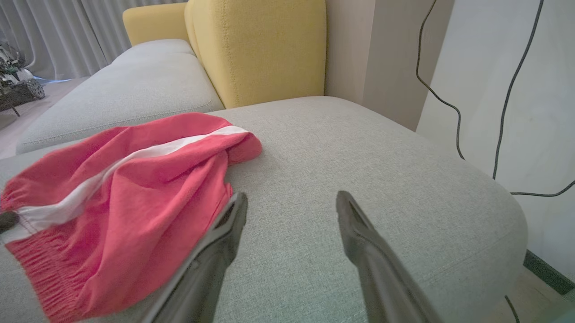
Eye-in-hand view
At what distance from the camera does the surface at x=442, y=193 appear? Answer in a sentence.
Looking through the camera, the surface at x=442, y=193 is about 10.2 in away.

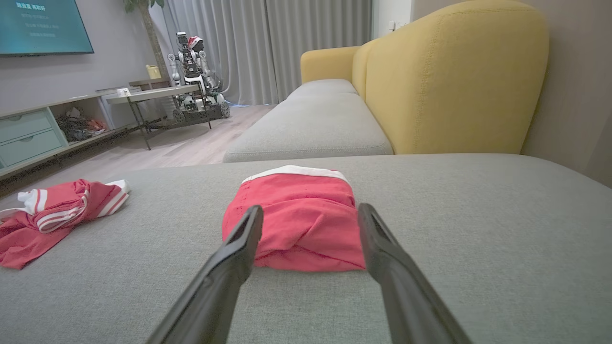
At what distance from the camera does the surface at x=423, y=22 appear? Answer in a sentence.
Looking through the camera, the surface at x=423, y=22 is about 23.5 in away.

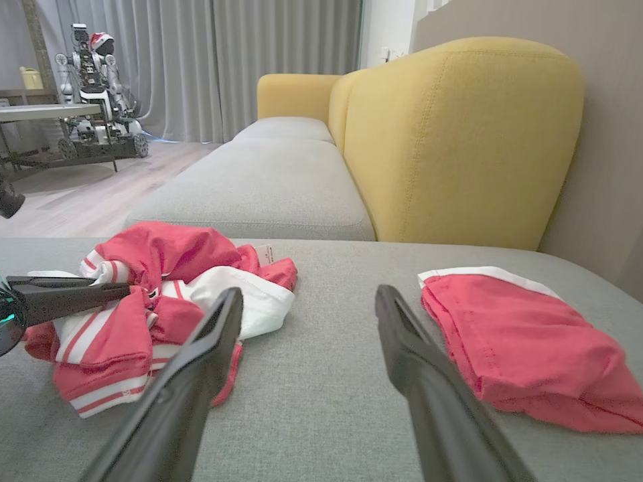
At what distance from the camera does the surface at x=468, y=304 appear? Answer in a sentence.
Looking through the camera, the surface at x=468, y=304 is about 11.4 in away.

